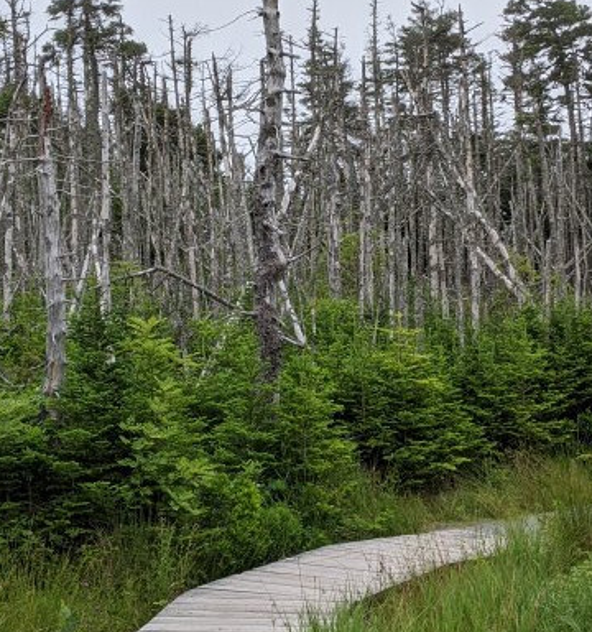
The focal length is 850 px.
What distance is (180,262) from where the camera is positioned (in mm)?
26063

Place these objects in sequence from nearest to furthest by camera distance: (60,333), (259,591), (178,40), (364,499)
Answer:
(259,591) → (60,333) → (364,499) → (178,40)

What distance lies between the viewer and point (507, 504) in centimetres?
968

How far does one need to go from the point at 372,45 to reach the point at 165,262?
9.35m

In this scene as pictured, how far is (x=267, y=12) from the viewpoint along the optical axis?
10090mm

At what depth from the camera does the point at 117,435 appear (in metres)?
7.40

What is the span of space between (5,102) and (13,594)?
2464 centimetres

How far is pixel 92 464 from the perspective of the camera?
7397 mm

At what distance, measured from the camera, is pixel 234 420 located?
27.1ft

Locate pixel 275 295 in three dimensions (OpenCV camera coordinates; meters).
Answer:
(-0.24, -0.24, 9.58)

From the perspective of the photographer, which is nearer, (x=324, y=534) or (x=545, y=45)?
(x=324, y=534)

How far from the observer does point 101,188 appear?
66.5ft

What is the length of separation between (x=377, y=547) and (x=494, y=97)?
27.3 metres

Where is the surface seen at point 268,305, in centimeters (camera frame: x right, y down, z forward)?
(-31, -13, 952)

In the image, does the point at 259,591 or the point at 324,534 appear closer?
the point at 259,591

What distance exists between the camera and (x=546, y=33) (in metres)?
30.2

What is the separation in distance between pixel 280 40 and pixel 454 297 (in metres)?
21.9

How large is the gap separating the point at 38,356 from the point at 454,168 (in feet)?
32.5

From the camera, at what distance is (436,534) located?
8709 mm

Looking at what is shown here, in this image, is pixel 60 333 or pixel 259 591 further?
pixel 60 333

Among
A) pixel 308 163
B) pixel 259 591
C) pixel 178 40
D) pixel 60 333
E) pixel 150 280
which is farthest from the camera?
pixel 178 40

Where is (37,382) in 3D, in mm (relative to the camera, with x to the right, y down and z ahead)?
(-3003, 766, 9716)

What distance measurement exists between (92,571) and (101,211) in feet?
41.9
